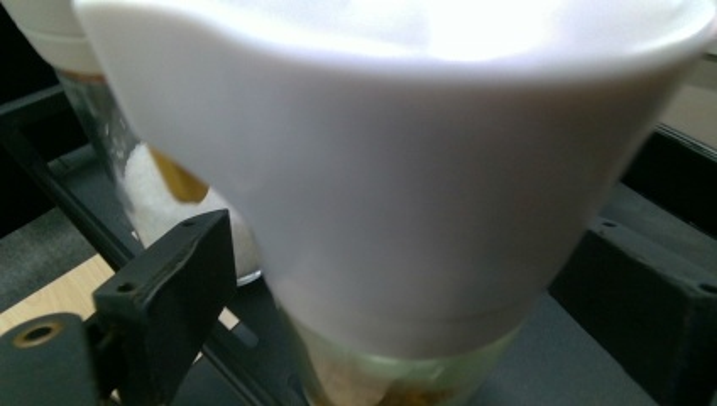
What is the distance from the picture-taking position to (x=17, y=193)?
1118mm

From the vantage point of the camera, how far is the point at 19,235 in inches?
48.03

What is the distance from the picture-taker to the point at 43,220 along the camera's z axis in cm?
126.4

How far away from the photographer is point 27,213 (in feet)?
3.849

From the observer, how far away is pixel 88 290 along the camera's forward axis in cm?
49.0
